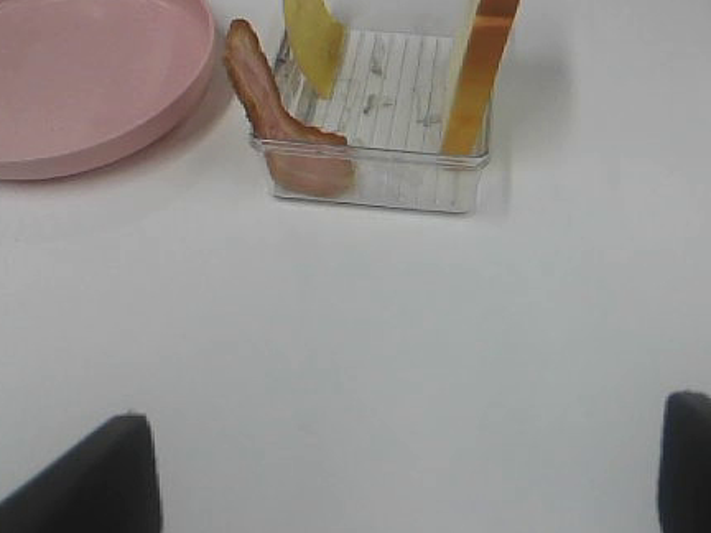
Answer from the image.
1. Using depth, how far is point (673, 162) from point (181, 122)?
roughly 30.9 centimetres
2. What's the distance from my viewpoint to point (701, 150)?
roughly 50.2 centimetres
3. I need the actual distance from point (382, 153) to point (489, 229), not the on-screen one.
roughly 7.8 centimetres
